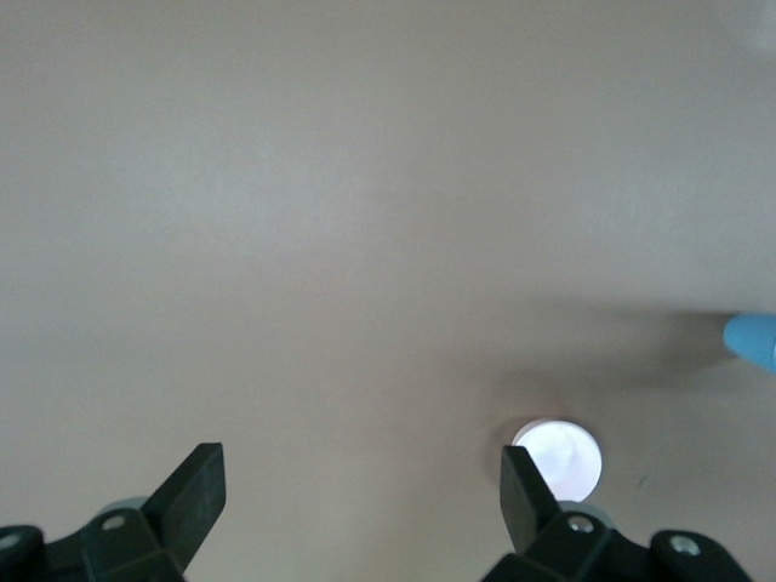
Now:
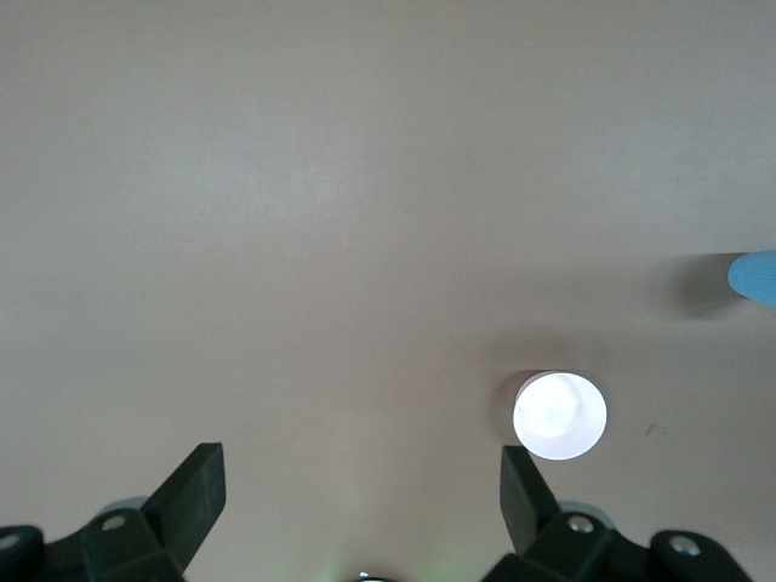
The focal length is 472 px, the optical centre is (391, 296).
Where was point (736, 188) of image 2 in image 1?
[734, 249]
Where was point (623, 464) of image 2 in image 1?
[615, 514]
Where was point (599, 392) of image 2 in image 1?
[594, 441]
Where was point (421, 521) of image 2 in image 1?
[410, 563]
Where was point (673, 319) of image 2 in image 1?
[669, 373]
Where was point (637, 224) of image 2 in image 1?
[637, 279]
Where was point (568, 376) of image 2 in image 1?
[564, 424]
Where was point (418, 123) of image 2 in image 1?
[430, 168]
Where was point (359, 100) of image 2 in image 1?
[373, 142]
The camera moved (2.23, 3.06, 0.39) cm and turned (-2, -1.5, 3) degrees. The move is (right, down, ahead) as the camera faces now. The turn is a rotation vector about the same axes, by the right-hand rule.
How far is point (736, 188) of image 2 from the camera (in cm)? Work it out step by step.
Same point in image 1: (734, 249)
Lens distortion: small
Corrected for the turn = (734, 249) rotated by (2, 1.5, -3) degrees = (752, 213)
Disparity in y = 213 - 188 = 25 px
Pixels from centre = 213 - 296 = -83 px
Depth = (focal length × move down - pixels from centre × move ahead) / disparity = (472 × 3.06 - (-83) × 0.39) / 25 = (1444.32 - (-32.37)) / 25 = 1476.69 / 25 = 59.1 cm
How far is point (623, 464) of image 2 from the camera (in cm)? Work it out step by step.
Same point in image 1: (615, 514)
Lens distortion: small
Corrected for the turn = (615, 514) rotated by (2, 1.5, -3) degrees = (638, 485)
Disparity in y = 485 - 464 = 21 px
Pixels from centre = 485 - 296 = 189 px
Depth = (focal length × move down - pixels from centre × move ahead) / disparity = (472 × 3.06 - 189 × 0.39) / 21 = (1444.32 - 73.71) / 21 = 1370.61 / 21 = 65.3 cm
